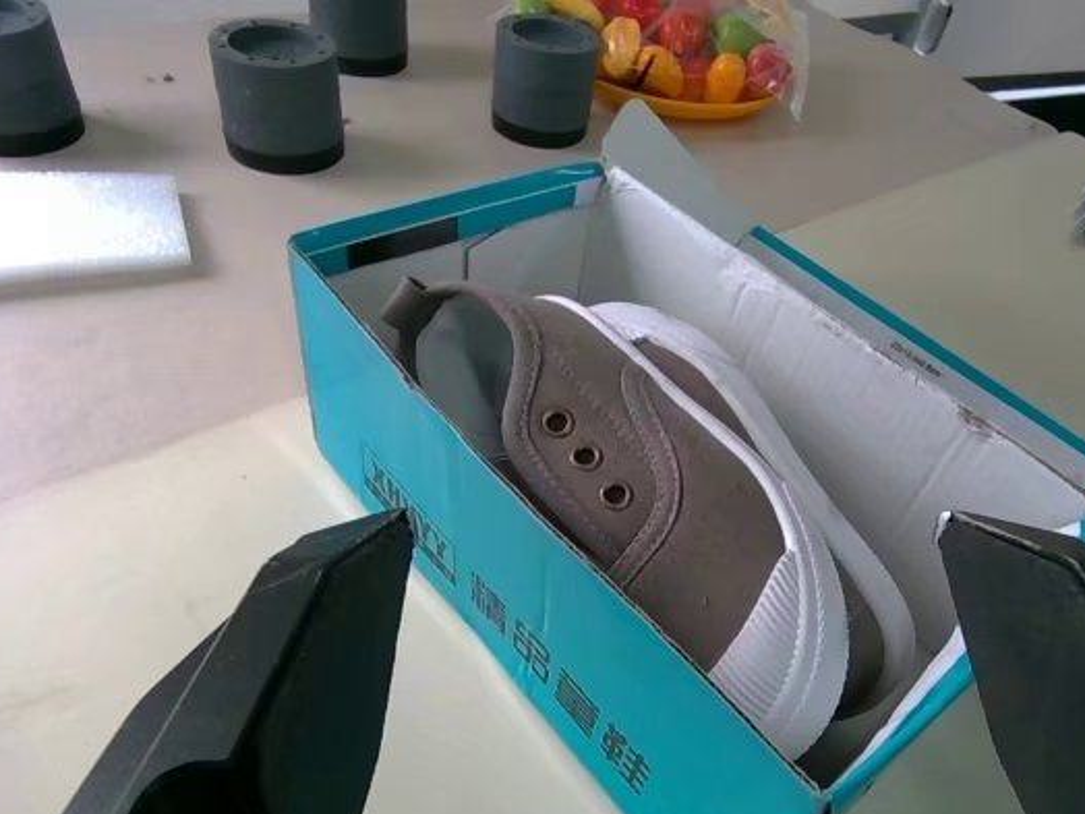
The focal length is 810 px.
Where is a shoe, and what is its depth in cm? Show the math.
Pixel: (644, 477)
Edge pixels: (452, 284), (845, 674)
Span in the image = √((845 - 452)² + (674 - 284)²) = 554 px
Actual span ≈ 13.9 cm
Depth = focal length · actual span / span in the image = 810 · 13.9 / 554 = 20.3 cm
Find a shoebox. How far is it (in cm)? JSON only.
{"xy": [907, 433], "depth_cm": 23.3}
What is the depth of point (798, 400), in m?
0.254
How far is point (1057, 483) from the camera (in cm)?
20.8
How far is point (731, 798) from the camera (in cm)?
16.5
